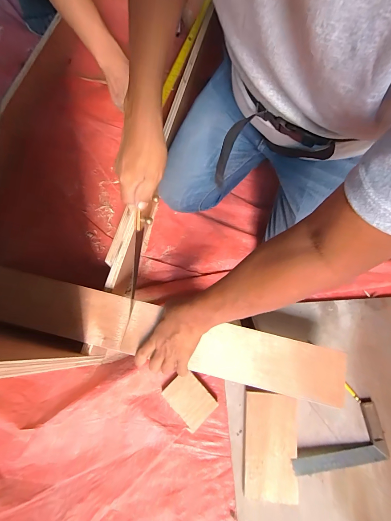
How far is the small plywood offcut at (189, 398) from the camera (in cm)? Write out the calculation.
Opposite edges: (172, 380), (206, 419)
True span ≈ 11.1 cm
Span in the image = √((206 − 172)² + (419 − 380)²) = 52 px
Focal length ≈ 270 px
Depth = focal length × true span / span in the image = 270 × 11.1 / 52 = 57.6 cm
